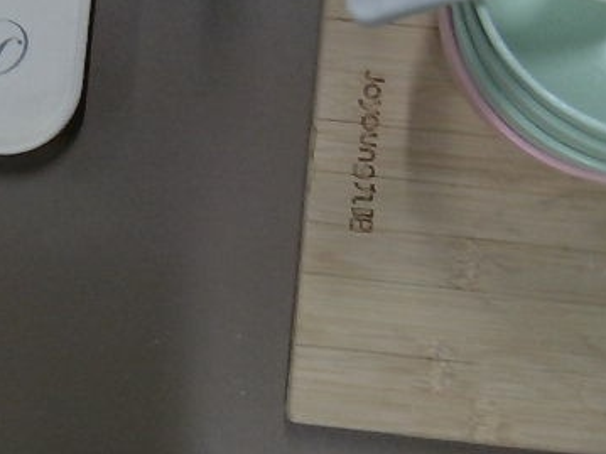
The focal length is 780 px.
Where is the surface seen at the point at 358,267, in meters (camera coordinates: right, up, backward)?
(0.024, -0.017, -0.342)

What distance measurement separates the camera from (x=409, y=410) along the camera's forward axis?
0.34 metres

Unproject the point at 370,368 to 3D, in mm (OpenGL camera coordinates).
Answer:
(28, -60, -343)

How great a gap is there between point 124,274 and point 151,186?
4.1 cm

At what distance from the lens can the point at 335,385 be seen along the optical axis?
342 mm

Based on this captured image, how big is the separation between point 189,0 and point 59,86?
0.07 metres

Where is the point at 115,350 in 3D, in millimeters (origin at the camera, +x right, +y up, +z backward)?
(-83, -55, -344)

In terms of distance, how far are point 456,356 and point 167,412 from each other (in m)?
0.13

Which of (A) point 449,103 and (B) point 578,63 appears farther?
(A) point 449,103

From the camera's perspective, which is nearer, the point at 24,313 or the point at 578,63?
the point at 578,63

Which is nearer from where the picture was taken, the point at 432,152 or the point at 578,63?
the point at 578,63

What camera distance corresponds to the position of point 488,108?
11.21 inches

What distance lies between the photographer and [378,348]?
343 mm

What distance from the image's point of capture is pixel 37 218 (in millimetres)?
342

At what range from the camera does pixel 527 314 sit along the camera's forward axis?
13.74 inches

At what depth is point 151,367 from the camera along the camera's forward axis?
0.34 metres

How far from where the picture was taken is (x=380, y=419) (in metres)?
0.34

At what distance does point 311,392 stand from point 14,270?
0.465 ft

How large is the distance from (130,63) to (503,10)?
0.531 ft

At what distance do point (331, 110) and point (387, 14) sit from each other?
0.11m

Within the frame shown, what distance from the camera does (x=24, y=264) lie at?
341mm
